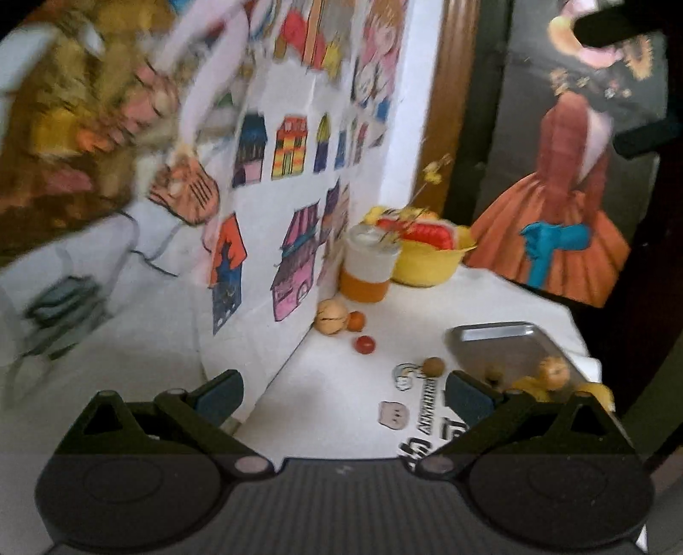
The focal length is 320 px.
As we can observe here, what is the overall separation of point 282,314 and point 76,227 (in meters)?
0.227

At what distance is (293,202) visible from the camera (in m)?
0.248

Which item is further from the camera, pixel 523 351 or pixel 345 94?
pixel 523 351

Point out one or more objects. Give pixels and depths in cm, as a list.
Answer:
- white table (350, 419): 31.3 cm

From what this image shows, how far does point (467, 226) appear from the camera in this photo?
892 mm

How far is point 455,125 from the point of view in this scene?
57.9 centimetres

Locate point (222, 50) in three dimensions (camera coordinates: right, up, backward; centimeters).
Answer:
(-6.3, 12.8, -11.8)

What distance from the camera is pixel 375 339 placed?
438mm

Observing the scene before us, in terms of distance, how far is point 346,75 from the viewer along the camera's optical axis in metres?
0.280

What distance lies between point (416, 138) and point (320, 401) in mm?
579

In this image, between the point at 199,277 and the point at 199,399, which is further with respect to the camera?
the point at 199,277

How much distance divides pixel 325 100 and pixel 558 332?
0.584 metres

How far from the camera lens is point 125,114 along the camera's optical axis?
0.088 metres

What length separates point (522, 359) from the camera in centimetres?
43.5

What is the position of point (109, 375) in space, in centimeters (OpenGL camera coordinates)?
(-11.6, -3.9, -12.1)

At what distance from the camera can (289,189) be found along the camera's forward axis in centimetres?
23.7

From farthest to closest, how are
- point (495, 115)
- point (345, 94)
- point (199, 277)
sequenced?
1. point (495, 115)
2. point (345, 94)
3. point (199, 277)

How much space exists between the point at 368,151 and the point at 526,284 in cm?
74.3
